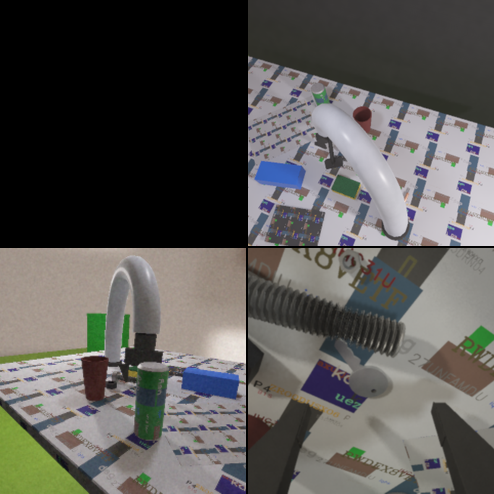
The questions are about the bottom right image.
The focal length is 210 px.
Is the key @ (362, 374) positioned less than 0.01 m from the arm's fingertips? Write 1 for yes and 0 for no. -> 0
